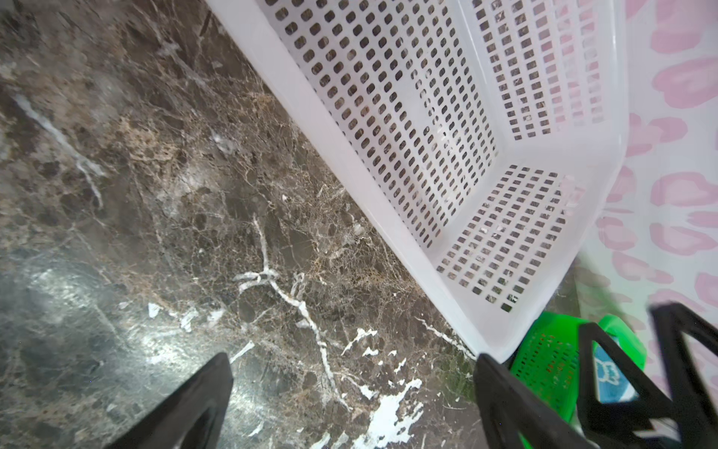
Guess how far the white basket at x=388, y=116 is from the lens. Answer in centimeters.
23.3

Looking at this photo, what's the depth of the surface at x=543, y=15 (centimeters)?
21.9

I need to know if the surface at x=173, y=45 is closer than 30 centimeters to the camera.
yes

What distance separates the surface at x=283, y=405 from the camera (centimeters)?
24.0

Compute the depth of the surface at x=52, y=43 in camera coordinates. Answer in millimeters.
132

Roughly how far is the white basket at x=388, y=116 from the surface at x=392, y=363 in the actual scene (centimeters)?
25.9

